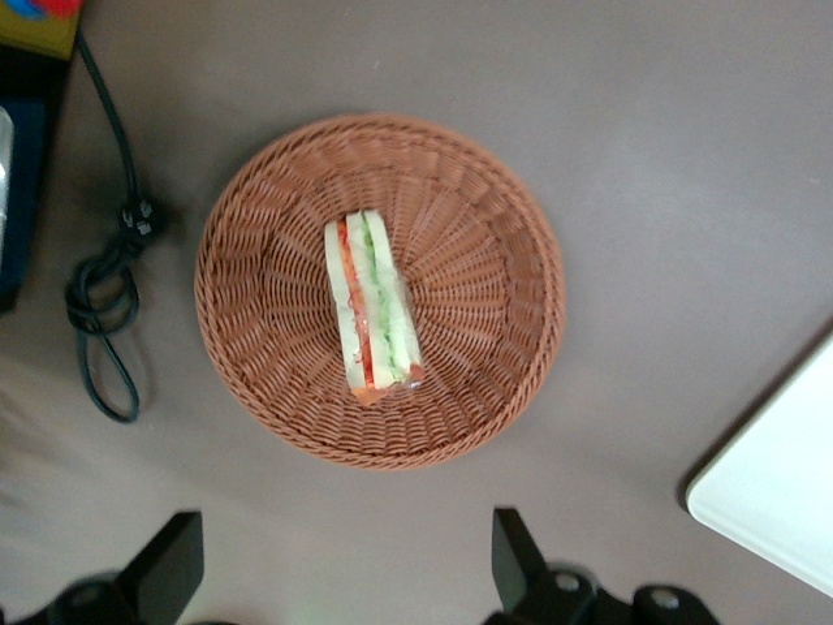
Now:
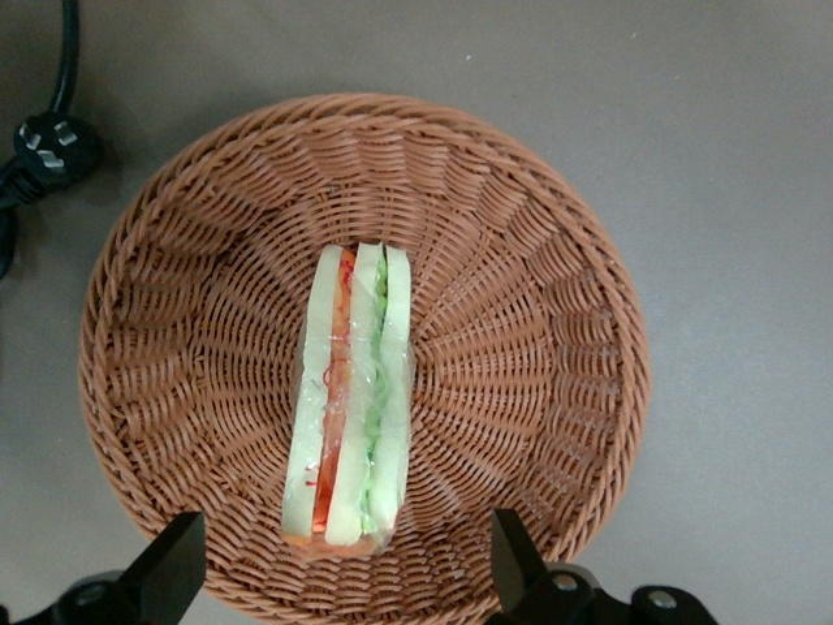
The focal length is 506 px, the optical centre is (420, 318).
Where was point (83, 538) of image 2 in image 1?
[242, 460]
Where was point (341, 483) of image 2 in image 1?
[375, 357]
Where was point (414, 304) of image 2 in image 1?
[394, 243]
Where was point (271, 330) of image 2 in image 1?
[310, 289]
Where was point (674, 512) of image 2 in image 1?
[622, 328]
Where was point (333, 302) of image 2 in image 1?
[341, 258]
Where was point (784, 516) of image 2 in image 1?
[700, 307]
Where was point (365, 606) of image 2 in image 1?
[426, 443]
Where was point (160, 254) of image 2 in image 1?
[228, 264]
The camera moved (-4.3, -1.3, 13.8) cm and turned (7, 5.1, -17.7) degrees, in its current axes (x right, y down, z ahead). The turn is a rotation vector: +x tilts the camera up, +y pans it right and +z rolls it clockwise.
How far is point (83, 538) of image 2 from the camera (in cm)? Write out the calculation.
Match in image 1: (242, 460)
Lens distortion: small
Without the rotation = (242, 460) rotated by (-7, -5.1, 17.7) degrees = (134, 462)
Parallax in y = 462 - 538 = -76 px
Pixels from centre = 462 - 318 = 144 px
Depth = (focal length * move down - pixels from centre * move ahead) / parallax = (506 * (-1.3) - 144 * 13.8) / (-76) = (-657.8 - 1987.2) / (-76) = -2645 / (-76) = 34.8 cm
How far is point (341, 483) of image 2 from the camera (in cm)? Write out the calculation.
Match in image 1: (375, 357)
Lens distortion: small
Without the rotation = (375, 357) rotated by (-7, -5.1, 17.7) degrees = (309, 397)
Parallax in y = 397 - 483 = -86 px
Pixels from centre = 397 - 318 = 79 px
Depth = (focal length * move down - pixels from centre * move ahead) / parallax = (506 * (-1.3) - 79 * 13.8) / (-86) = (-657.8 - 1090.2) / (-86) = -1748 / (-86) = 20.3 cm
